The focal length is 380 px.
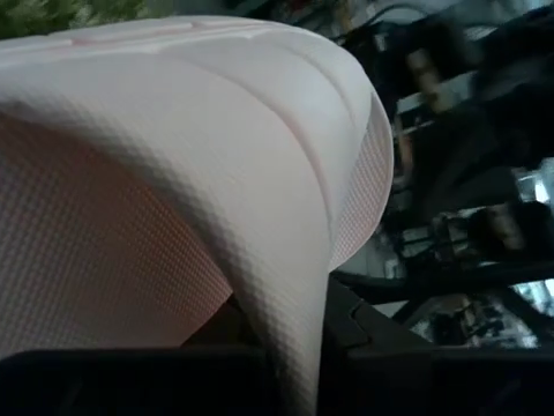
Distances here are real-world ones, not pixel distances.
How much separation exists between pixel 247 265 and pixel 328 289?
2.5cm

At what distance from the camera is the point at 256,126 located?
0.08 meters

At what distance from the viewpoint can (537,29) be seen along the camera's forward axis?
313mm

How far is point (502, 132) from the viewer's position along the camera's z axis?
27.1 centimetres

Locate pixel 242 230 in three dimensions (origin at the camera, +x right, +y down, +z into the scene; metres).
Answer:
(-0.006, 0.004, 0.064)

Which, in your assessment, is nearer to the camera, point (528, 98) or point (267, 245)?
point (267, 245)

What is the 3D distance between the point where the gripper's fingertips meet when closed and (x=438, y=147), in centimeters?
21.3

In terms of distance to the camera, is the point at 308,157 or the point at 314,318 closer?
the point at 314,318

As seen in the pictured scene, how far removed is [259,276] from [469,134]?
0.26 meters

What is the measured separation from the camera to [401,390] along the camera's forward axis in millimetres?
43

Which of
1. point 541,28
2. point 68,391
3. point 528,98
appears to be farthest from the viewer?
point 541,28

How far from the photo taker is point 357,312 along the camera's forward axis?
72 mm

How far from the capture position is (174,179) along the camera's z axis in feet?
0.20

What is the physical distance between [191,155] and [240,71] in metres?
0.03

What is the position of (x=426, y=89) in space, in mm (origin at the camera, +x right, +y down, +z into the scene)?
(111, -89, 289)

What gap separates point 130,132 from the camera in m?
0.06

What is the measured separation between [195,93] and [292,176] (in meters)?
0.03

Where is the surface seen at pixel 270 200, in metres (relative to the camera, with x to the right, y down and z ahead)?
(-0.001, -0.001, 0.074)

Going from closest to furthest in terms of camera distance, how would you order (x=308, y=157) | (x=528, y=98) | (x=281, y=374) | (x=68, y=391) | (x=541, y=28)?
1. (x=68, y=391)
2. (x=281, y=374)
3. (x=308, y=157)
4. (x=528, y=98)
5. (x=541, y=28)

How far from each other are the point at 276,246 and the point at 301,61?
6.6 centimetres

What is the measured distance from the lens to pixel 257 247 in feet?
0.21

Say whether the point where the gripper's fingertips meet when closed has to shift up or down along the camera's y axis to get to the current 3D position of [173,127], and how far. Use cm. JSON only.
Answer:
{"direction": "up", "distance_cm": 3.4}

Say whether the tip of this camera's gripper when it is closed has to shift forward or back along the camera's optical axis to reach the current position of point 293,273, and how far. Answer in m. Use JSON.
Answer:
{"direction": "back", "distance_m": 0.039}

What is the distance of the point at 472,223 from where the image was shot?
11.78 inches

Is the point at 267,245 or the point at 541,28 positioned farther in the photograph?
the point at 541,28

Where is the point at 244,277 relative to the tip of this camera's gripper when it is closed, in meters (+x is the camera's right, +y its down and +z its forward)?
(-0.007, -0.008, -0.047)
